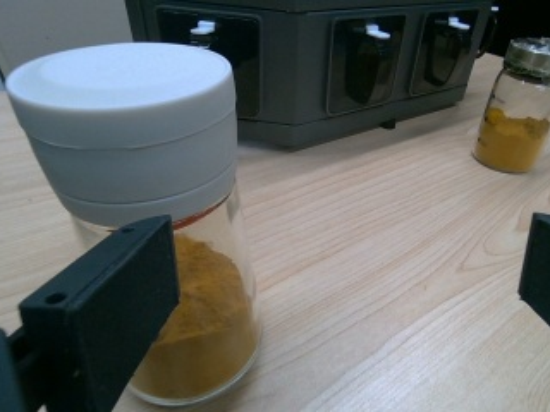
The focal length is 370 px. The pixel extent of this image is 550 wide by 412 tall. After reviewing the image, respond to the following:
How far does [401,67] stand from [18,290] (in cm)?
37.0

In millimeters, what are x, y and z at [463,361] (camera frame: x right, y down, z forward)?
(90, 75, 170)

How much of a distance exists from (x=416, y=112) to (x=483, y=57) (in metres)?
0.363

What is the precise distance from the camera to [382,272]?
0.218 meters

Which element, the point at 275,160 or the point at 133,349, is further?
the point at 275,160

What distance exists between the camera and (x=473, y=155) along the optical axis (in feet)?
1.119

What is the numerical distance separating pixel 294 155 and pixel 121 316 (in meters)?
0.275

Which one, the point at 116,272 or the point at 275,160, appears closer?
the point at 116,272

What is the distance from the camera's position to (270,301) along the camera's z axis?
7.93 inches

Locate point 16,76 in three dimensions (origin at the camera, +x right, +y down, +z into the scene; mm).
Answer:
(-71, -36, 109)

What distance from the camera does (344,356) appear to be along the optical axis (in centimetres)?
17.4

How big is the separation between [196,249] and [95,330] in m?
0.063

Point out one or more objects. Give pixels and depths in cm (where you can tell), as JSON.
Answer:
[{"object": "dark grey angled rack", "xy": [315, 59], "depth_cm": 31.8}, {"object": "silver-lidded jar", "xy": [526, 107], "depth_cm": 28.8}, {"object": "white-lidded jar", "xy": [143, 213]}]

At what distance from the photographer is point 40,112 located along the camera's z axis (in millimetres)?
98

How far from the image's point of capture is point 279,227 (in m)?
0.252

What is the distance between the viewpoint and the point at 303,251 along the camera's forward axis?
23.3 cm

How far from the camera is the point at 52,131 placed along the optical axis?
0.100 m

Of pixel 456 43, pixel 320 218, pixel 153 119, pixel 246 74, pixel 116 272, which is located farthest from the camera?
pixel 456 43
